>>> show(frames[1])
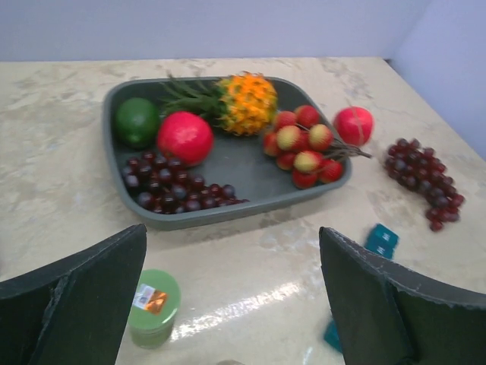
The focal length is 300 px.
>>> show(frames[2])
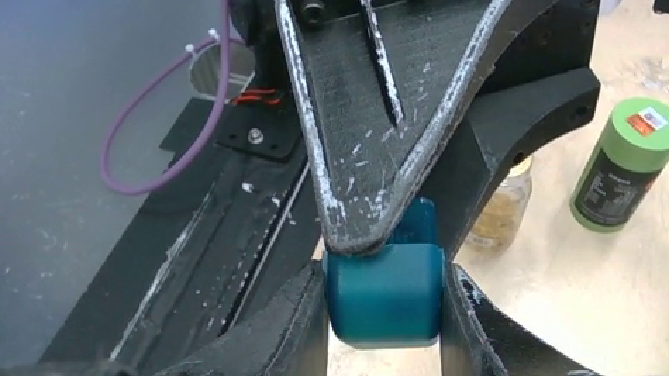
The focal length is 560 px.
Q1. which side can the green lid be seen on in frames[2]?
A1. right

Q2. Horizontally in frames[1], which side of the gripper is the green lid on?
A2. left

